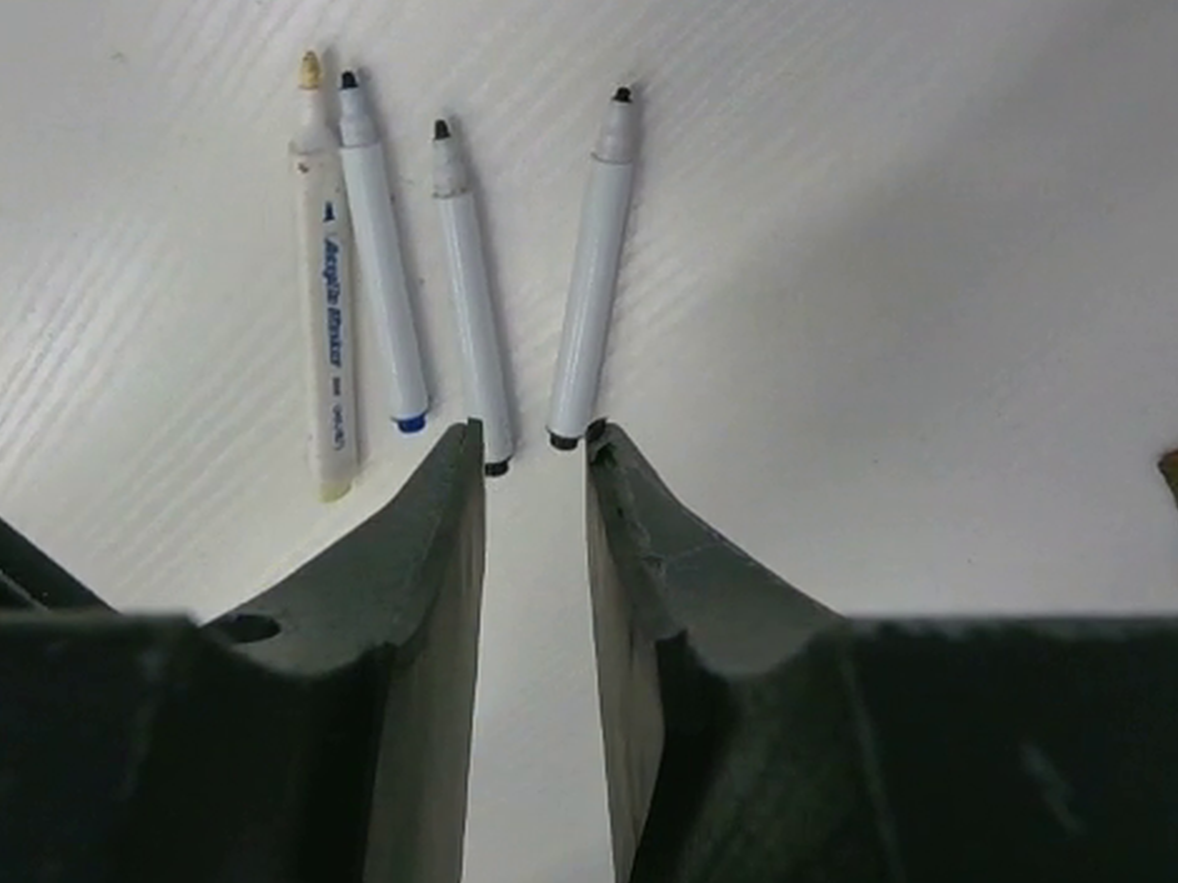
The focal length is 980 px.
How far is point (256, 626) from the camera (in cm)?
7.5
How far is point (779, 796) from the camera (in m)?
0.039
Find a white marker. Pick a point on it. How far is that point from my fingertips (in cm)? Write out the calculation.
Where the fingertips would meet: at (535, 436), depth ≈ 14.9 cm
White marker: at (451, 178), depth ≈ 20.9 cm
Forward = object depth − fingertip depth = 20.9 − 14.9 = 6.0 cm
Right of the fingertips ≈ -1.9 cm
Down from the fingertips ≈ -4.8 cm
Distance = √(forward² + right² + down²) = √(6.0² + (-1.9)² + (-4.8)²) = 7.9 cm
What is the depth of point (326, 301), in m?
0.226
